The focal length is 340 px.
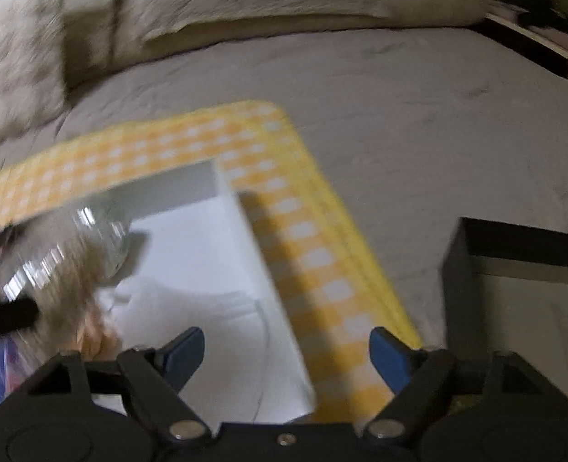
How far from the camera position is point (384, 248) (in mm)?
323

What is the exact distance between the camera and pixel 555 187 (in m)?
0.382

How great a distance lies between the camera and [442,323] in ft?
0.865

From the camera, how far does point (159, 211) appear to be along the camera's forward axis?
36.1cm

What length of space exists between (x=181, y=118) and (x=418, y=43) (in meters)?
0.675

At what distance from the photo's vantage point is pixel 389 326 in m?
0.262

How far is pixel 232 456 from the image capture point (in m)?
0.046

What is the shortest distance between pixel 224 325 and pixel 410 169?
29.5 centimetres

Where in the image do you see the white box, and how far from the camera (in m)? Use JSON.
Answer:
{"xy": [237, 224], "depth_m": 0.305}

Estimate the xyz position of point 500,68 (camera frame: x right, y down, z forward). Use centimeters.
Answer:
(57.0, -44.1, 69.4)

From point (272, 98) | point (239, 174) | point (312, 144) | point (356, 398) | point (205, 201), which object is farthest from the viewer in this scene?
point (272, 98)

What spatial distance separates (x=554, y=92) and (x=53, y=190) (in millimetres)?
1114

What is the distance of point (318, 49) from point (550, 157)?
1.795 feet

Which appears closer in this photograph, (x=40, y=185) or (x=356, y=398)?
(x=356, y=398)

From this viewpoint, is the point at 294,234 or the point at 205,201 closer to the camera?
the point at 294,234

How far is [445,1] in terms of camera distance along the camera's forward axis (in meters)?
0.828

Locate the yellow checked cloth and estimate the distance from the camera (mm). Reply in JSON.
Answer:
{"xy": [310, 251], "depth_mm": 320}

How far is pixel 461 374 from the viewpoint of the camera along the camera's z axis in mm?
81

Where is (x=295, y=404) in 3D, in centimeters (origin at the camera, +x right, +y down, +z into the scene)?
(0.8, 12.4, 22.1)
